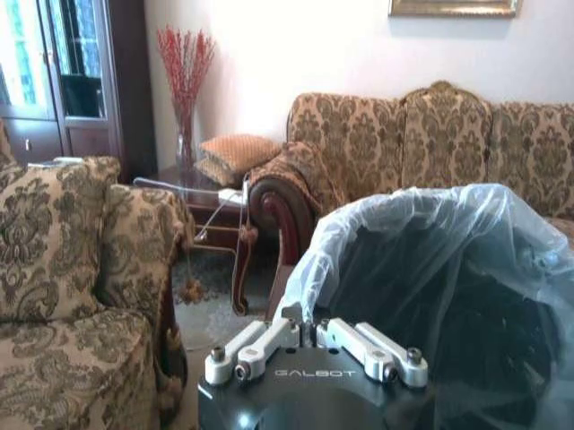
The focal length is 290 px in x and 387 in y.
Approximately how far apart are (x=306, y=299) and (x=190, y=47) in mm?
2388

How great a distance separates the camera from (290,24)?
7.075ft

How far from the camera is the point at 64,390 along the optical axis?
66.4 centimetres

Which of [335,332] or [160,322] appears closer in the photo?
[335,332]

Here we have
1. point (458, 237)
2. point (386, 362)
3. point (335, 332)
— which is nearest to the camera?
point (386, 362)

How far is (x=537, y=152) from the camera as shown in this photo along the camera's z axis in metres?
1.794

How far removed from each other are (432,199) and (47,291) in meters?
1.036

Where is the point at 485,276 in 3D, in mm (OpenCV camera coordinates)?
(175, 40, 257)

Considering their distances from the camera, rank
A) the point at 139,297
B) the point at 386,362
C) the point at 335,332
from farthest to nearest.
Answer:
the point at 139,297
the point at 335,332
the point at 386,362

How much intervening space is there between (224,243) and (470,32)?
6.563 feet

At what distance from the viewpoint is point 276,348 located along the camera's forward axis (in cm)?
16.1

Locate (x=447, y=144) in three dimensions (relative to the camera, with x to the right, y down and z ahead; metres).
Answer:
(1.030, -0.353, 1.886)

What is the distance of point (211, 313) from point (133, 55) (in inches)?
60.64

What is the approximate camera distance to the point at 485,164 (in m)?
1.873

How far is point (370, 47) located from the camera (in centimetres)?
212.4

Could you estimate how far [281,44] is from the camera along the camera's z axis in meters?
2.190

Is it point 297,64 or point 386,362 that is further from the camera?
point 297,64

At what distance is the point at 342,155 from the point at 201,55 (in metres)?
1.220

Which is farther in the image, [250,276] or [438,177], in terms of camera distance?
[438,177]

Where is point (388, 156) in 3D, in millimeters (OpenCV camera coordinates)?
(662, -302, 1930)

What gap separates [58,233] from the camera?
88.0 cm

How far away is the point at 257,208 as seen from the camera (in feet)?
4.831

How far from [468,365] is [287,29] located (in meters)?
2.225
